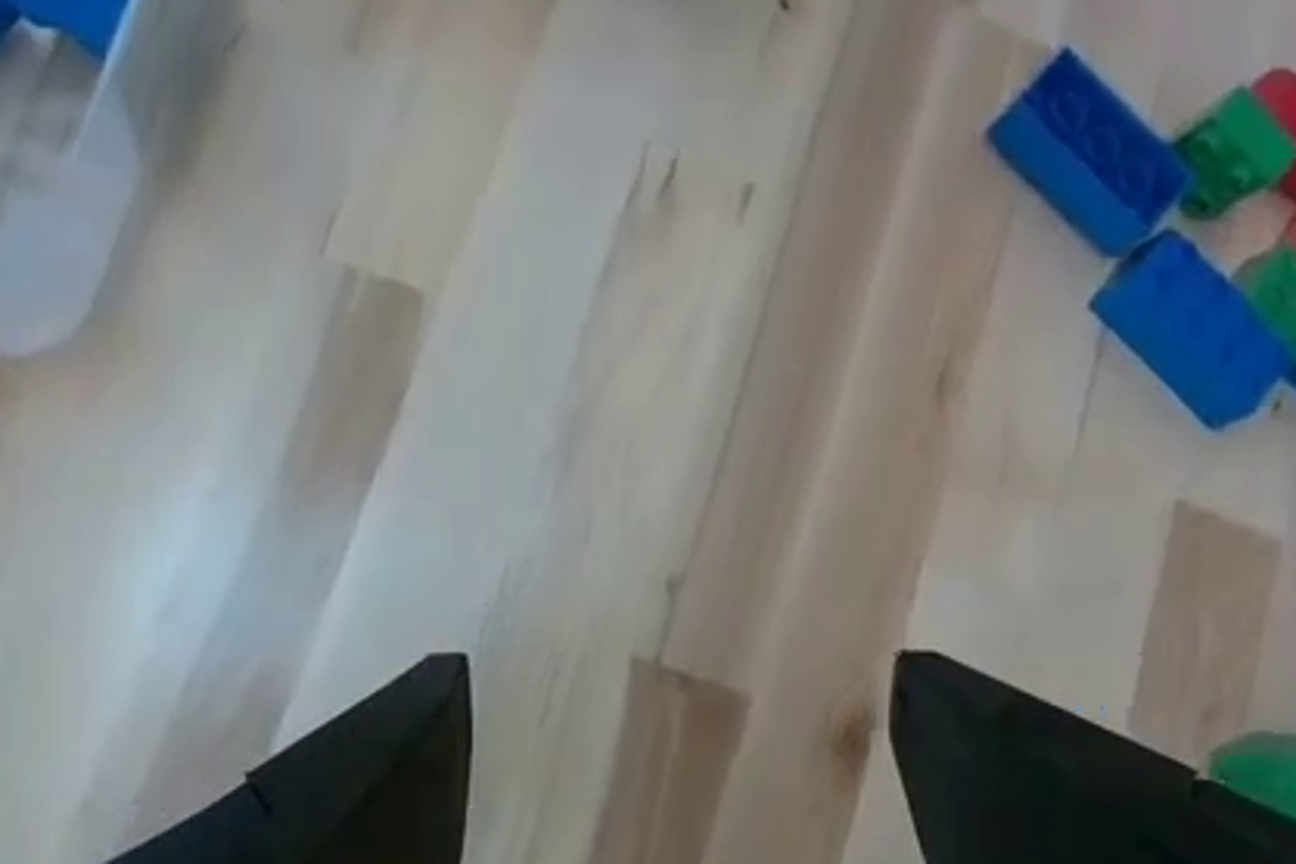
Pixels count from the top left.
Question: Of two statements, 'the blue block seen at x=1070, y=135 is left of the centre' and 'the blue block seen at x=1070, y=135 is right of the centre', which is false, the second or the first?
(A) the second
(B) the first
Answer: B

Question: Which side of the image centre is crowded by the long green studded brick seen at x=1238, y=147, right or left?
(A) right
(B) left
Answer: A

